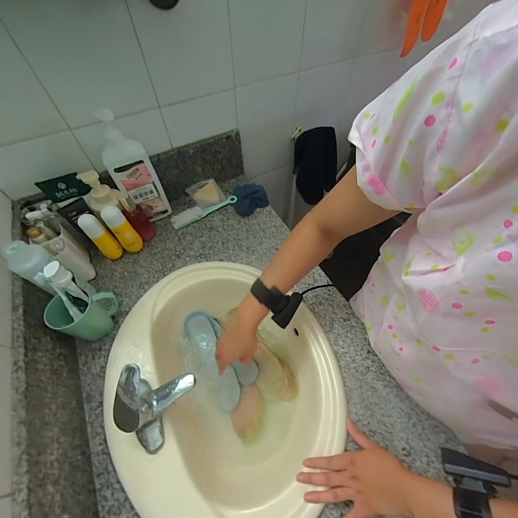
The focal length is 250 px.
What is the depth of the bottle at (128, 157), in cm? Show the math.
Edges: (98, 109), (158, 220)
True span parallel to the image plane ≈ 31.3 cm
Span in the image = √((158 − 98)² + (220 − 109)²) = 126 px
Depth = focal length × true span / span in the image = 250 × 31.3 / 126 = 62.1 cm
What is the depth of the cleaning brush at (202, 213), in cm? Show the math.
Edges: (172, 225), (235, 196)
True span parallel to the image plane ≈ 21.1 cm
Span in the image = √((235 − 172)² + (225 − 196)²) = 69 px
Depth = focal length × true span / span in the image = 250 × 21.1 / 69 = 76.4 cm
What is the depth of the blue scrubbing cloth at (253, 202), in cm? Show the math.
Edges: (233, 204), (269, 204)
True span parallel to the image plane ≈ 10.9 cm
Span in the image = 269 − 233 = 36 px
Depth = focal length × true span / span in the image = 250 × 10.9 / 36 = 75.7 cm
